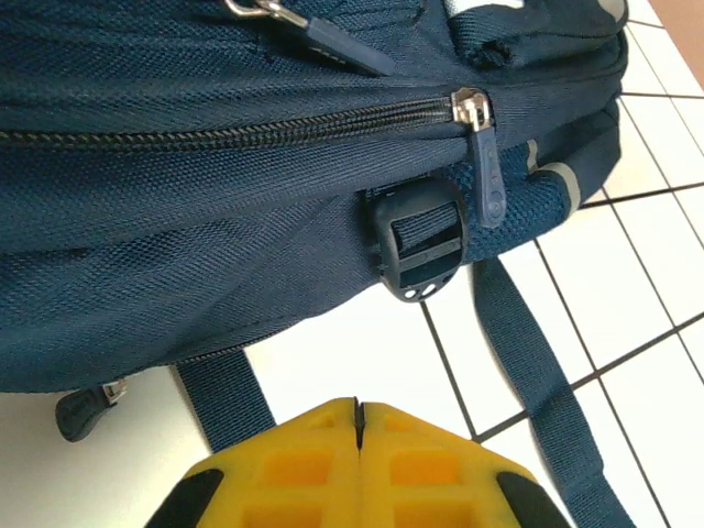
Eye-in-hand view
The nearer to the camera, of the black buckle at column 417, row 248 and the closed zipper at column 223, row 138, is the closed zipper.
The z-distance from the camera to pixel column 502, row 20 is 14.7 centimetres.
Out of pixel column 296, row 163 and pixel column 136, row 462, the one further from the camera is pixel column 136, row 462.
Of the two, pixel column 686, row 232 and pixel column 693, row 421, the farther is pixel column 686, row 232.
